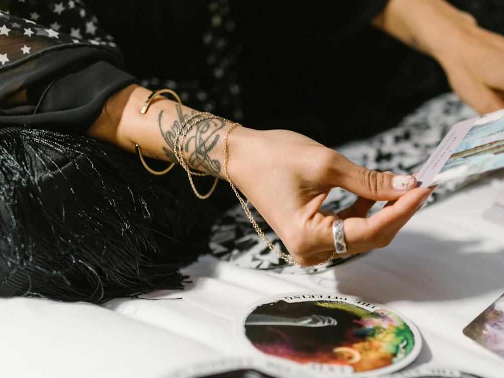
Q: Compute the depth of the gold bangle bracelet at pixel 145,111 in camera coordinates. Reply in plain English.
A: About 58.0cm.
